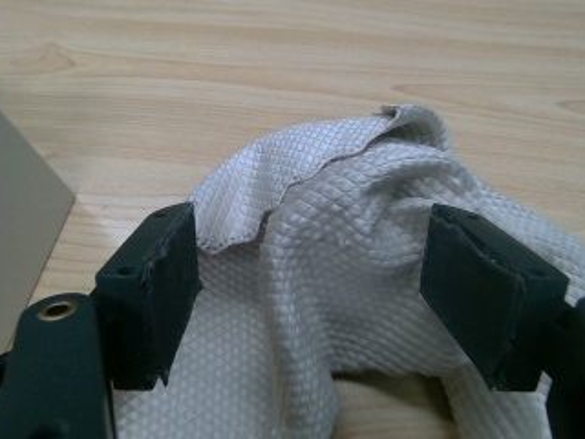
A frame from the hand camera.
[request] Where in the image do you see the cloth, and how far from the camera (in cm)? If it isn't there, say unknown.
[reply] (x=331, y=183), 10.0 centimeters
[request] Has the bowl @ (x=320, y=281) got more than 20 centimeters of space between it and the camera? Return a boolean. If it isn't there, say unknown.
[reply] unknown
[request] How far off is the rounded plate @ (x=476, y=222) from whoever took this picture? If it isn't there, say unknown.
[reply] unknown
